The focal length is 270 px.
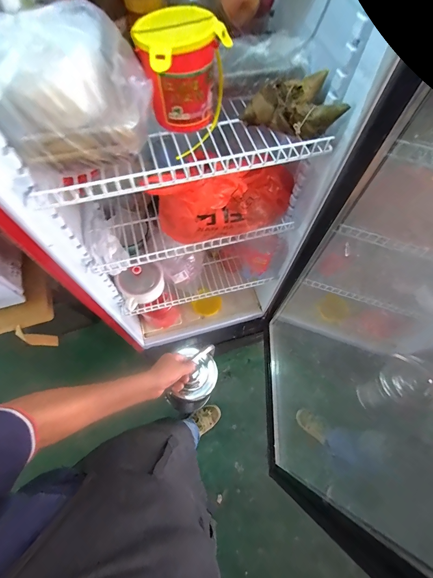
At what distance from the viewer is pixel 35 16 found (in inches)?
11.85

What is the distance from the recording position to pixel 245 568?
3.847 feet

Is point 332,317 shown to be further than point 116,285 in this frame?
Yes

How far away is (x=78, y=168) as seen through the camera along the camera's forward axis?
41.5cm

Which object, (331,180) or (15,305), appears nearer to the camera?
(331,180)

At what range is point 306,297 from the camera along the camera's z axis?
46.85 inches

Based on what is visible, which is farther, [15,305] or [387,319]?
[387,319]

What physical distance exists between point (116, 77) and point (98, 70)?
0.03m

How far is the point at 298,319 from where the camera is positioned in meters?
1.24

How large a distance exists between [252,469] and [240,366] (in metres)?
0.49

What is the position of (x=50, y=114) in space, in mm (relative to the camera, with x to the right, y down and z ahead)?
(-209, -220, 339)

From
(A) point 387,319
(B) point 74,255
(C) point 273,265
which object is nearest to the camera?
(B) point 74,255

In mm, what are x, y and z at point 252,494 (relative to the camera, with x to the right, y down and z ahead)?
(167, 964, 1265)

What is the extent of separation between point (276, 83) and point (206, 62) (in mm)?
166

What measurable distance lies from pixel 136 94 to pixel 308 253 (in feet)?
1.59

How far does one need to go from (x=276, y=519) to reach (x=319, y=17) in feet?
5.44

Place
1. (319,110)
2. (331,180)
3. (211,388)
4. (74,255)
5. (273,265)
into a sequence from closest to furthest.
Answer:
1. (319,110)
2. (331,180)
3. (74,255)
4. (211,388)
5. (273,265)

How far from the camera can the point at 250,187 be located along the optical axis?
1.926 feet

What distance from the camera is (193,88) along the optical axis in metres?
0.42

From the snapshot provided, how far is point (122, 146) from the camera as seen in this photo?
0.40 m

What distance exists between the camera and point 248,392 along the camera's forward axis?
146.6cm

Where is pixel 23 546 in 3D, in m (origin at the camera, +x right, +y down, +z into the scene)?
(-0.138, 0.184, 0.193)

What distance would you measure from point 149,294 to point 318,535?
147.2cm
